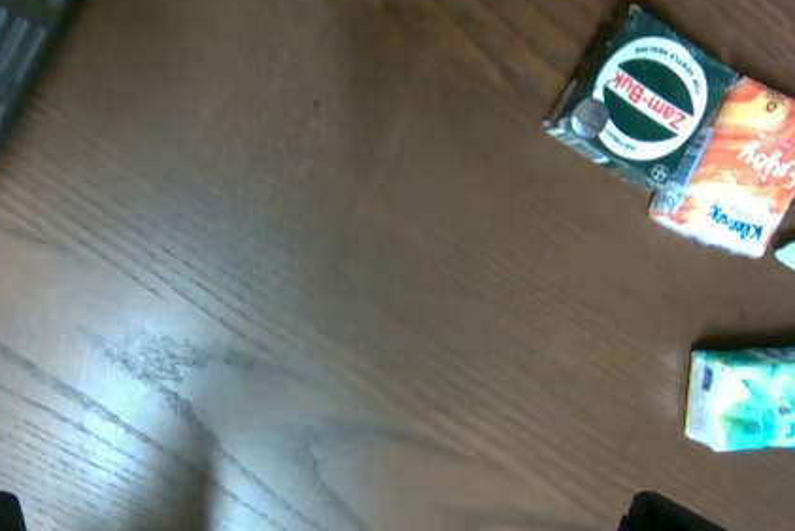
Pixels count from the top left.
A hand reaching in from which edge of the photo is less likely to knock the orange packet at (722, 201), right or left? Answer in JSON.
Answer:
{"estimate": "left"}
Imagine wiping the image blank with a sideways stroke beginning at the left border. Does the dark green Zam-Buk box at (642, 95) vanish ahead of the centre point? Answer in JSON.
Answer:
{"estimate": "no"}
